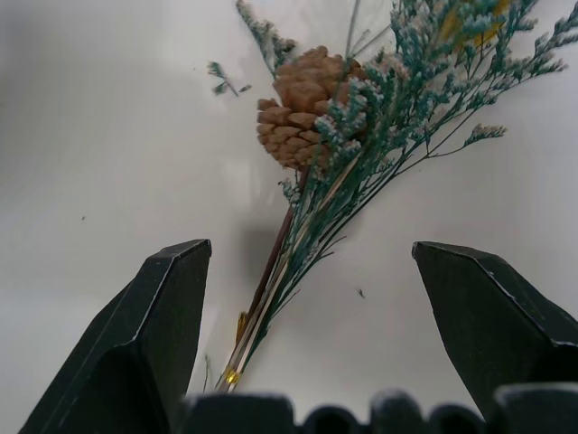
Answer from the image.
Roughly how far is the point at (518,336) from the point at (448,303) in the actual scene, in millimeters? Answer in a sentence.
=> The Euclidean distance from the point at (518,336) to the point at (448,303) measures 23 millimeters.
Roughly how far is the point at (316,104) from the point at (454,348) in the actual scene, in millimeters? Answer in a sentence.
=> The Euclidean distance from the point at (316,104) to the point at (454,348) measures 76 millimeters.
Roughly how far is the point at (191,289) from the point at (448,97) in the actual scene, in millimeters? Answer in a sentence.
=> The Euclidean distance from the point at (191,289) to the point at (448,97) measures 106 millimeters.
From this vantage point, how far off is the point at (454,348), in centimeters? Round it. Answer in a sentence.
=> From the lens, the point at (454,348) is about 8 centimeters away.
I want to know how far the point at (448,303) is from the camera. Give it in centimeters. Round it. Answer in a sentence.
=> The z-distance from the camera to the point at (448,303) is 9 centimeters.
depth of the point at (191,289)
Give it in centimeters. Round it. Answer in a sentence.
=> The estimated depth of the point at (191,289) from the camera is 9 centimeters.
